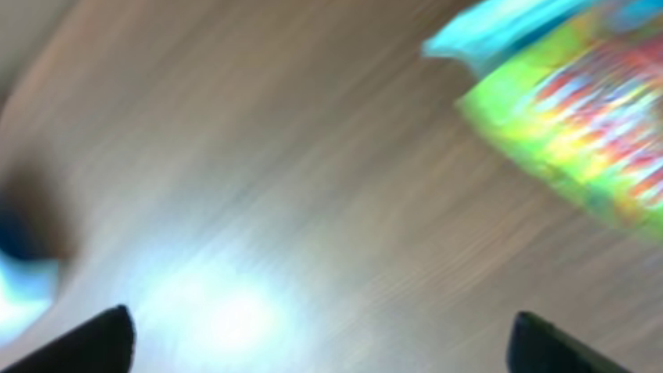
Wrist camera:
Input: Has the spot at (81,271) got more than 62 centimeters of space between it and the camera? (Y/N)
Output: N
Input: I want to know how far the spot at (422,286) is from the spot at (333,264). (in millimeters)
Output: approx. 67 millimeters
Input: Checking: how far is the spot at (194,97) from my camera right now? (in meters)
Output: approx. 0.360 meters
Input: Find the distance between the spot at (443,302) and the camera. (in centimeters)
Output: approx. 32.4 centimeters
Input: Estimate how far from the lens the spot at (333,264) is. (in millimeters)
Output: approx. 343 millimeters
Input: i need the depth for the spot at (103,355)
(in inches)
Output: approx. 3.3 inches
